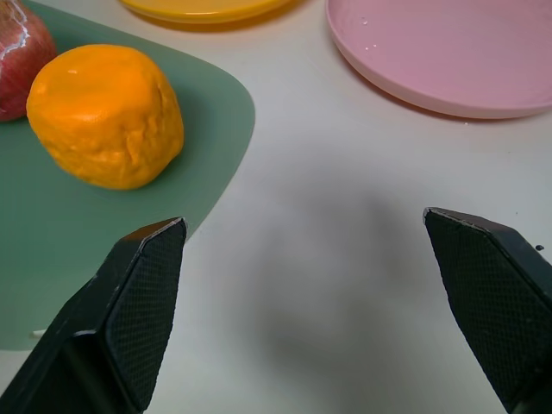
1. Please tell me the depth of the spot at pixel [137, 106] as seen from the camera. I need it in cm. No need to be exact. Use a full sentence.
The camera sees the spot at pixel [137, 106] at a depth of 15 centimeters.
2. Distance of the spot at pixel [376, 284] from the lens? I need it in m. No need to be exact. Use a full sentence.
The spot at pixel [376, 284] lies at roughly 0.16 meters from the camera.
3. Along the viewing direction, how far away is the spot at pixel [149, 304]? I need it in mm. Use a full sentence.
Relative to the camera, the spot at pixel [149, 304] sits at a depth of 72 millimeters.
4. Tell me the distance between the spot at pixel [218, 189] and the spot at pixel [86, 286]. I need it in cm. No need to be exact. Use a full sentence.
The Euclidean distance from the spot at pixel [218, 189] to the spot at pixel [86, 286] measures 13 centimeters.
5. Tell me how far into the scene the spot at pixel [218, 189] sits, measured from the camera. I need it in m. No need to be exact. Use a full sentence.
The depth of the spot at pixel [218, 189] is 0.19 meters.
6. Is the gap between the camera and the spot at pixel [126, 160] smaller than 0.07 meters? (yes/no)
no
